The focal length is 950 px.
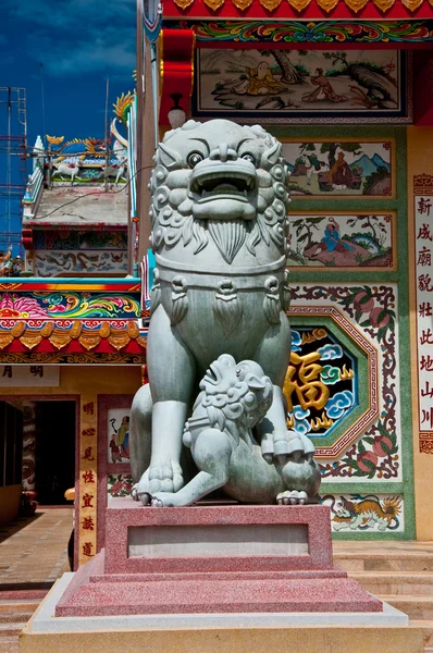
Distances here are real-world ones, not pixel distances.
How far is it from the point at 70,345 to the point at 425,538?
12.0ft

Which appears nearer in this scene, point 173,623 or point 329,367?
point 173,623

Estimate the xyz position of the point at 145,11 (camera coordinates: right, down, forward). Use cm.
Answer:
(-64, -282, 853)

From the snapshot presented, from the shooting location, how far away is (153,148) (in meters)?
10.7

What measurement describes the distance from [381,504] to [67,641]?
15.8 ft

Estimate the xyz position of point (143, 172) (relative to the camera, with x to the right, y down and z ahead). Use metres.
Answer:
(-1.01, -2.11, 13.11)

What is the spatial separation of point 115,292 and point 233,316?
5019mm

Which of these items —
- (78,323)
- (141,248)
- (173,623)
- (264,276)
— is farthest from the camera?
(141,248)

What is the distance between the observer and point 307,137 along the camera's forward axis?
8.27 meters

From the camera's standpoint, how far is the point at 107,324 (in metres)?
9.05

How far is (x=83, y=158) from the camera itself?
24.9 m

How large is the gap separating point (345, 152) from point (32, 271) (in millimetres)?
14201

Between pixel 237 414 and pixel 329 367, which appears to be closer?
pixel 237 414

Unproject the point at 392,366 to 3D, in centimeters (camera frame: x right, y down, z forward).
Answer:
(149, 34, 809)

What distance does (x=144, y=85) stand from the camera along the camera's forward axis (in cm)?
1296

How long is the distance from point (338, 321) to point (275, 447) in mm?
4047

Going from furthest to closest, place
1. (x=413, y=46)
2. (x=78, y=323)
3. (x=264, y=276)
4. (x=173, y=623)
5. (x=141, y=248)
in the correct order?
(x=141, y=248)
(x=78, y=323)
(x=413, y=46)
(x=264, y=276)
(x=173, y=623)

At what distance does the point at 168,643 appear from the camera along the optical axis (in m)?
3.52

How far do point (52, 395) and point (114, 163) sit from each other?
51.7 feet

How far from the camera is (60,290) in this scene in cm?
917

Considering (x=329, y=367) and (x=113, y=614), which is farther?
(x=329, y=367)

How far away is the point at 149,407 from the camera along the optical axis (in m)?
4.66

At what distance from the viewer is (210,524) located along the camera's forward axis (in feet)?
13.1
